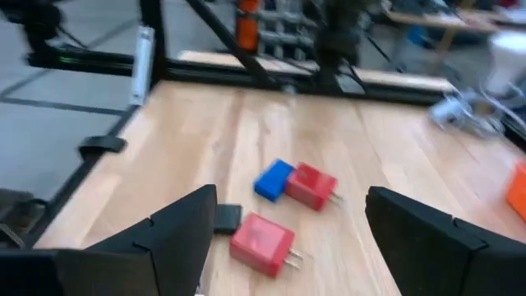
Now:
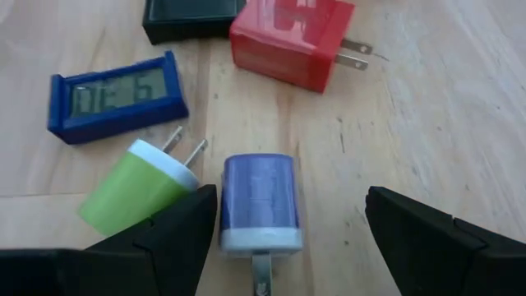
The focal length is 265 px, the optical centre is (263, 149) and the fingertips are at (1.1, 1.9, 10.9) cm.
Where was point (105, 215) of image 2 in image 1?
out of view
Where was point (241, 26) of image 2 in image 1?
[236, 240]
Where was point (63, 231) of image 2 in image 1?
out of view
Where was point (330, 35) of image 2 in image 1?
[280, 252]
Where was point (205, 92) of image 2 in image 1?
[211, 269]
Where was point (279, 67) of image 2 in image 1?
[252, 263]
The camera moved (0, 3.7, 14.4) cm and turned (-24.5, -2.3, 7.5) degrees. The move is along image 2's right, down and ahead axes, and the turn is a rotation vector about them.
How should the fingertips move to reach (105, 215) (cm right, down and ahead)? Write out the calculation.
In image 1: out of view, so can't triangulate
Depth ≈ 9.0 cm
Right of the camera = (x - centre x) · depth / focal length = (105 - 263) · 9.0 / 265 = -5.4 cm
Down from the camera = (y - centre y) · depth / focal length = (215 - 149) · 9.0 / 265 = 2.2 cm
Offset = (right, down, depth) - fingertips = (-5.4, 2.2, 9.0) - (1.1, 1.9, 10.9) = (-6.5, 0.3, -1.9) cm
Is that point where the fingertips would close? no
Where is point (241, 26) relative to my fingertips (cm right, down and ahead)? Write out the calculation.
In image 1: (236, 240)
Lens distortion: small
With the camera's turn undone = (236, 240) rotated by (24.5, 2.3, -7.5) degrees = (252, 125)
Shift in y = 125 - 26 = 99 px
Pixels from centre = 125 - 149 = -24 px
Depth = (focal length · move down - pixels from centre · move ahead) / shift = (265 · 3.7 - (-24) · 14.4) / 99 = (980.5 - (-345.6)) / 99 = 1326.1 / 99 = 13.4 cm
Right of the camera = (x - centre x) · depth / focal length = (241 - 263) · 13.4 / 265 = -1.1 cm
Down from the camera = (y - centre y) · depth / focal length = (26 - 149) · 13.4 / 265 = -6.2 cm
Offset = (right, down, depth) - fingertips = (-1.1, -6.2, 13.4) - (1.1, 1.9, 10.9) = (-2.2, -8.1, 2.5) cm
Is that point where the fingertips would close? no
